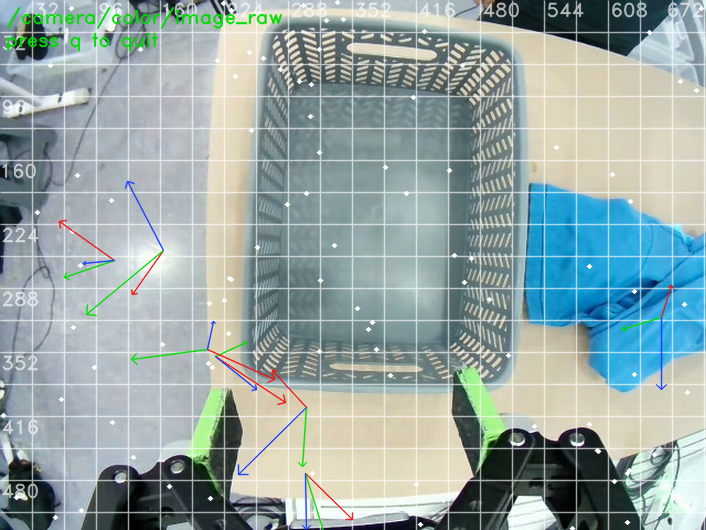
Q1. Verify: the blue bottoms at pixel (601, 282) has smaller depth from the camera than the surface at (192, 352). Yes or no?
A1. yes

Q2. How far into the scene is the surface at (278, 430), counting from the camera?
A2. about 434 millimeters

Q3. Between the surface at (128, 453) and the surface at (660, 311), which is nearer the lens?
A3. the surface at (660, 311)

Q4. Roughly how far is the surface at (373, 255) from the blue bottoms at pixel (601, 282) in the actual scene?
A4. about 274 millimeters

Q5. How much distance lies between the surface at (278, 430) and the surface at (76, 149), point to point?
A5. about 1431 millimeters

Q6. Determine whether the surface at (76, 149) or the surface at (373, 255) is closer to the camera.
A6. the surface at (373, 255)

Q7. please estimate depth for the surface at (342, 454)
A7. about 439 millimeters

